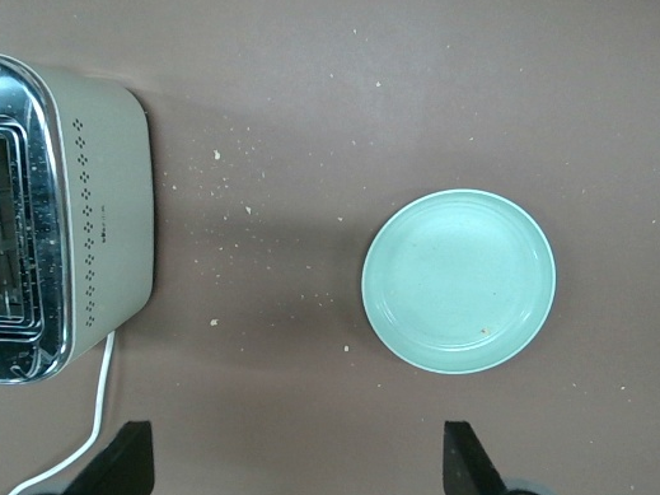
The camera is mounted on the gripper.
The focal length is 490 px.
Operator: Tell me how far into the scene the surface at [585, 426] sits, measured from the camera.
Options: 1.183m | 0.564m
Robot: 0.564m
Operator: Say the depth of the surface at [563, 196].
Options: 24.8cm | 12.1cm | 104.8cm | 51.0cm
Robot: 51.0cm
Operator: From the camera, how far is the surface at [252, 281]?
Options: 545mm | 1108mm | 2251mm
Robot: 545mm
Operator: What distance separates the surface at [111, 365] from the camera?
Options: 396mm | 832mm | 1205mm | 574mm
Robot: 574mm
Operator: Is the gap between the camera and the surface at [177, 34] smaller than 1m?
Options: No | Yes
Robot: Yes
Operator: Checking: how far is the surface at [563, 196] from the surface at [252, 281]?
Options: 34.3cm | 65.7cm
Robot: 34.3cm
